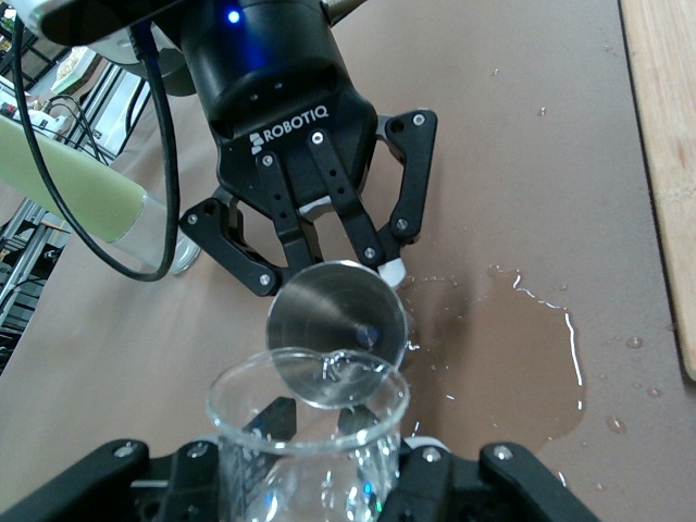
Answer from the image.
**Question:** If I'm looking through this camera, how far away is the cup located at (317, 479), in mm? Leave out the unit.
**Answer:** 98

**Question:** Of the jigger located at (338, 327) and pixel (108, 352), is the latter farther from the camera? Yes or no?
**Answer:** Yes

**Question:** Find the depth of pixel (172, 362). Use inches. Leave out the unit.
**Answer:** 17

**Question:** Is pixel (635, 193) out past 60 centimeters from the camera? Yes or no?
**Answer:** No

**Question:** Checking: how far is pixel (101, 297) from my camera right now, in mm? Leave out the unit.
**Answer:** 604

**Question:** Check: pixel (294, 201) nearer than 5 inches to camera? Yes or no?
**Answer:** No

